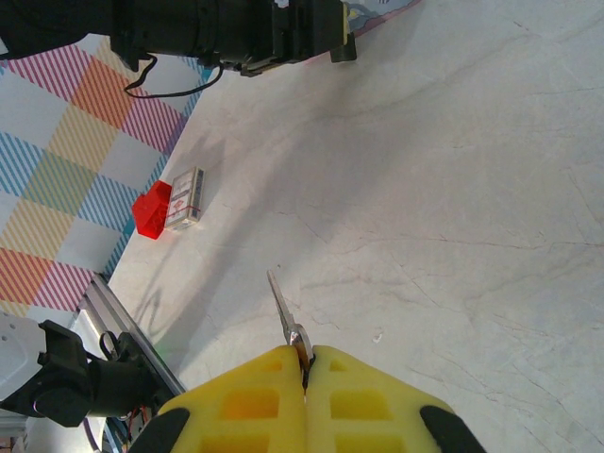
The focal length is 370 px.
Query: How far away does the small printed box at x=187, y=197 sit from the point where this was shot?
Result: About 53.1cm from the camera.
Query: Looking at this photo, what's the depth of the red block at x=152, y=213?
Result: It's roughly 56.0cm from the lens.
